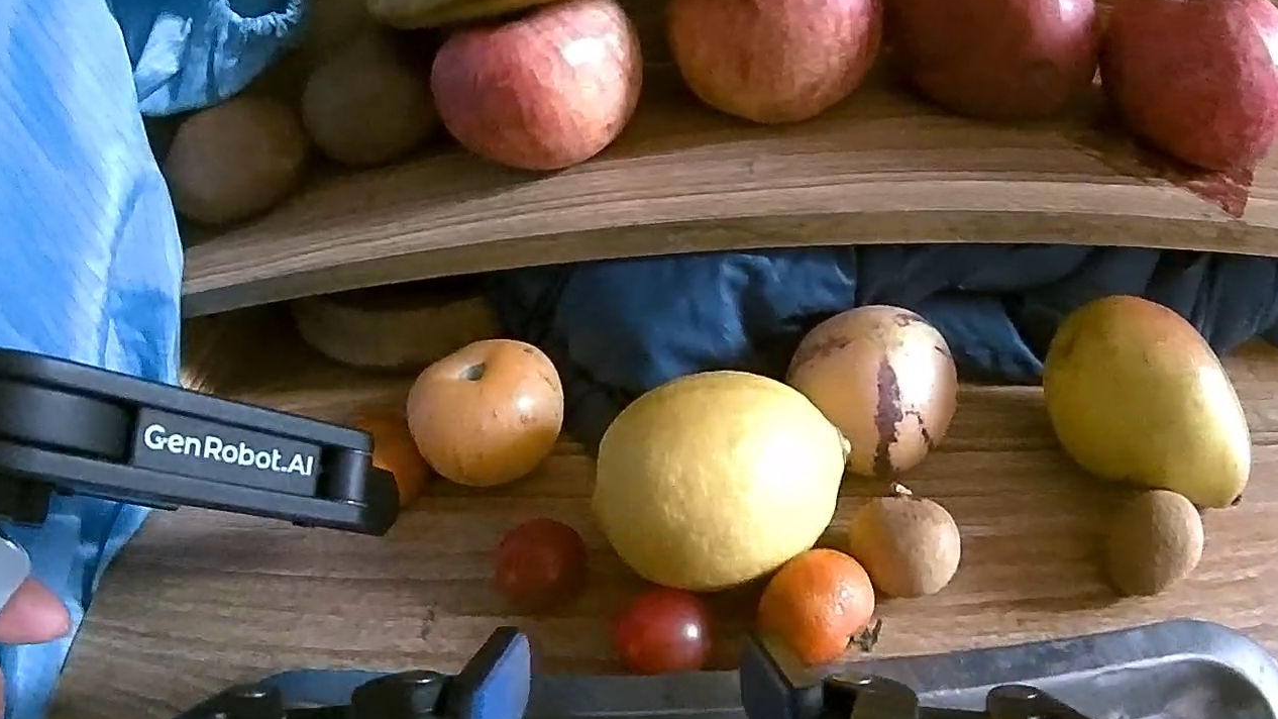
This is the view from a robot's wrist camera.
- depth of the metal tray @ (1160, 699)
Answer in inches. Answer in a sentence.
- In this image, the depth of the metal tray @ (1160, 699) is roughly 5.6 in.
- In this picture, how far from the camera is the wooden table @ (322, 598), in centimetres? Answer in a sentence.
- In camera coordinates, the wooden table @ (322, 598) has a depth of 22.9 cm.
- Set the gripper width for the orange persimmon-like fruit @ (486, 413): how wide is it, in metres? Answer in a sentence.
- In reality, the orange persimmon-like fruit @ (486, 413) is 0.048 m wide.
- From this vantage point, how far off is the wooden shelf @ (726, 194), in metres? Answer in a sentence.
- The distance from the camera to the wooden shelf @ (726, 194) is 0.200 m.
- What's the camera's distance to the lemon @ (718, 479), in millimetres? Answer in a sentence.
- The estimated depth of the lemon @ (718, 479) from the camera is 170 mm.
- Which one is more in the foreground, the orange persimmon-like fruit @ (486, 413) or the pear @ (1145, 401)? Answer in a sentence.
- Measured from the camera, the closer of the orange persimmon-like fruit @ (486, 413) and the pear @ (1145, 401) is the pear.
